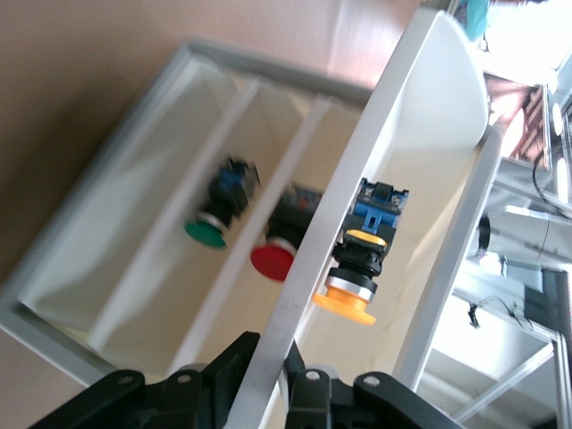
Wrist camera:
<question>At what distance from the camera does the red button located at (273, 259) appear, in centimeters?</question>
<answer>24.6 centimeters</answer>
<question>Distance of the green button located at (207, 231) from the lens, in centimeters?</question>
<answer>28.3 centimeters</answer>
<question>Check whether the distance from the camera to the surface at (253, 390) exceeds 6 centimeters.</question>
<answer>yes</answer>
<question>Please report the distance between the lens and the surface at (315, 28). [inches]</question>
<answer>21.9 inches</answer>
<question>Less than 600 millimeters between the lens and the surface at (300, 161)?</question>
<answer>yes</answer>
